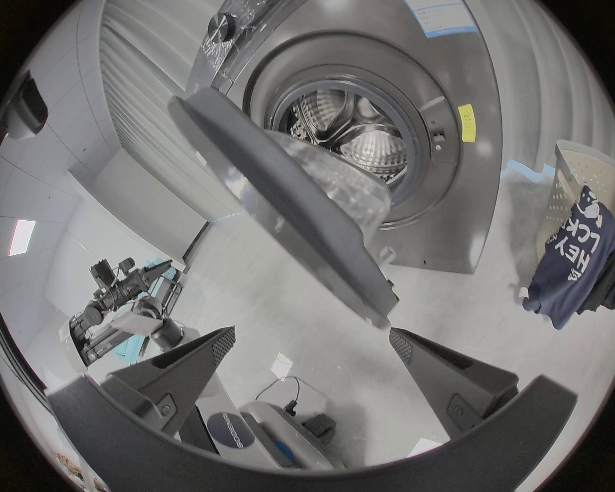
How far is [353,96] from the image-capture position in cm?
38.8

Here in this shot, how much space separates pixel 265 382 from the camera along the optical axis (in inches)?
23.96

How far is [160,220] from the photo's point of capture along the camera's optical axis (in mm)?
2701

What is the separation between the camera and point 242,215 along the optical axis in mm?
2226

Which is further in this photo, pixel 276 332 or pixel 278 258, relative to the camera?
pixel 278 258

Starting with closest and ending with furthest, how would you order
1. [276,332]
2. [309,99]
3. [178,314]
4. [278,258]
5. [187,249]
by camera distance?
[309,99], [276,332], [278,258], [178,314], [187,249]

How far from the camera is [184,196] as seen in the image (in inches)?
108.09

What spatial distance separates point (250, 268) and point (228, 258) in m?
0.560

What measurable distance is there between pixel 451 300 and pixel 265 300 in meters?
0.886

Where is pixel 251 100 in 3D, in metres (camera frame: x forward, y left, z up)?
(0.261, 0.113, 0.295)

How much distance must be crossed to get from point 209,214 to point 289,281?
2.968 metres

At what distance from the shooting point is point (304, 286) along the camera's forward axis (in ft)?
2.678

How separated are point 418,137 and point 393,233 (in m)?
0.277

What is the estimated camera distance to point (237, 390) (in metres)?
0.652

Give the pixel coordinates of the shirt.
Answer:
(574, 262)

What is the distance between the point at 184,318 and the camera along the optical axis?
160.6cm

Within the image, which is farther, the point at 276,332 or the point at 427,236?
the point at 276,332

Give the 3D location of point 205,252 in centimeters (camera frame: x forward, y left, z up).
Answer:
(241.5, 163.8, -10.6)
